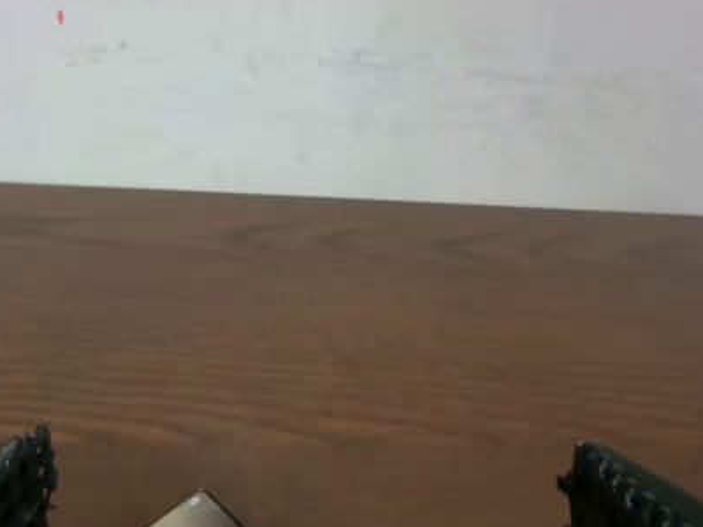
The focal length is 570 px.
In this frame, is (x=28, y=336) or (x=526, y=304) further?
(x=526, y=304)

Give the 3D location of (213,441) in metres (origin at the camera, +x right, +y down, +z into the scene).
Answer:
(-0.077, 0.099, 0.312)

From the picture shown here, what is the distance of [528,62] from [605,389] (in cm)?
33.9

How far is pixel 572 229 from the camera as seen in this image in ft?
2.04

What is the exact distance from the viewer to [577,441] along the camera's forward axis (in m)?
0.35

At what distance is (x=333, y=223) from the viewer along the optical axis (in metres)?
0.57

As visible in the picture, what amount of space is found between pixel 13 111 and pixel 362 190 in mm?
354

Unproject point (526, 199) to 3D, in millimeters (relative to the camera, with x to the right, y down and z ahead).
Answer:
(194, -72, 651)

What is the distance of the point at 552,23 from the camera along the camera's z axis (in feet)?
1.85

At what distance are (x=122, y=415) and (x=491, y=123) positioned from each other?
458mm

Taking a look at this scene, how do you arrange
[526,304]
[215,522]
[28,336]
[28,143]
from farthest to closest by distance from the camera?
1. [28,143]
2. [526,304]
3. [28,336]
4. [215,522]

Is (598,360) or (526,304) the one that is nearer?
(598,360)

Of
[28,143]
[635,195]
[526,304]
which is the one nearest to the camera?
[526,304]

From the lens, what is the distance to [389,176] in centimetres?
61.5

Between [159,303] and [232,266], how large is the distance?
0.253ft

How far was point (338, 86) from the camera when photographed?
1.846 feet

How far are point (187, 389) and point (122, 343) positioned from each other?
0.07 m

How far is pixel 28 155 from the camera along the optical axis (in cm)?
55.3

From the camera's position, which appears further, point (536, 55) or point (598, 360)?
point (536, 55)

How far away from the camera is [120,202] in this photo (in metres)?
0.56

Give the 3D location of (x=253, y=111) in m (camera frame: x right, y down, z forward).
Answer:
(-0.097, -0.150, 0.563)

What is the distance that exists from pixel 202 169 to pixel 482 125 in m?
0.29

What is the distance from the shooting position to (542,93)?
0.59 meters
